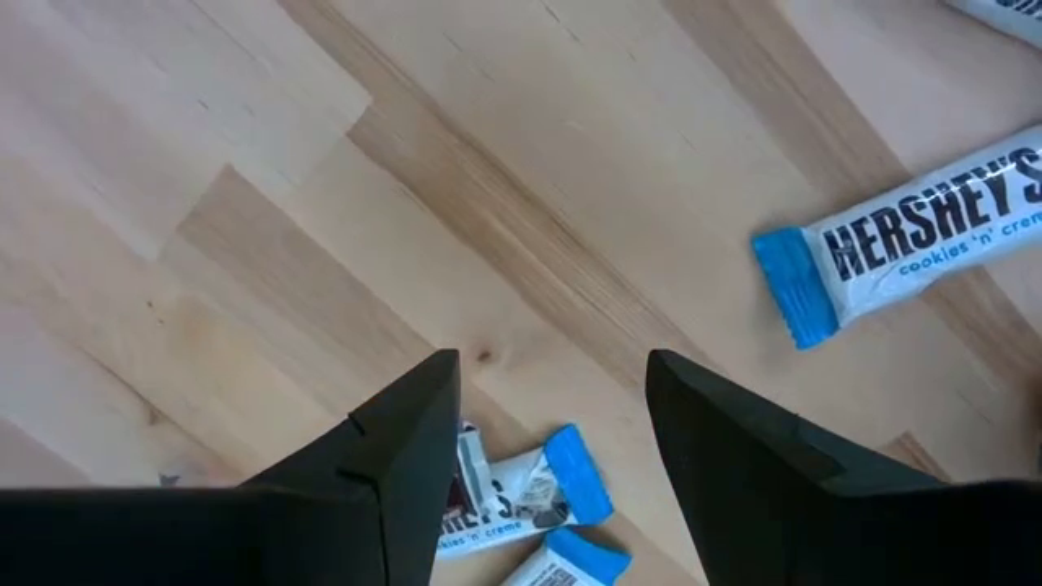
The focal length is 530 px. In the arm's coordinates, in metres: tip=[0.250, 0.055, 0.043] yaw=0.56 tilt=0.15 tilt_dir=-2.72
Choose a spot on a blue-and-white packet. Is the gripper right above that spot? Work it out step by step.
Blue-and-white packet: at (525, 485)
Where the gripper would land: (580, 298)
Gap right in the image ≈ -0.015 m
Gap up in the image ≈ -0.061 m
Image right, in the arm's axes = (cos(yaw), sin(yaw)) = (cos(0.56), sin(0.56)) = (0.847, 0.531)
Image up, in the arm's axes = (-sin(yaw), cos(yaw)) = (-0.531, 0.847)
Move = gap right · image right + gap up · image up = -0.015 · (0.847, 0.531) + (-0.061) · (-0.531, 0.847) = (0.020, -0.060) m
Goal = tip + move = (0.250, 0.055) + (0.020, -0.060) = (0.270, -0.005) m
Distance to move = √(0.020² + (-0.060)²) = 0.063 m
Lined up (within 0.02 m)? 0.063 ≥ 0.02, so no
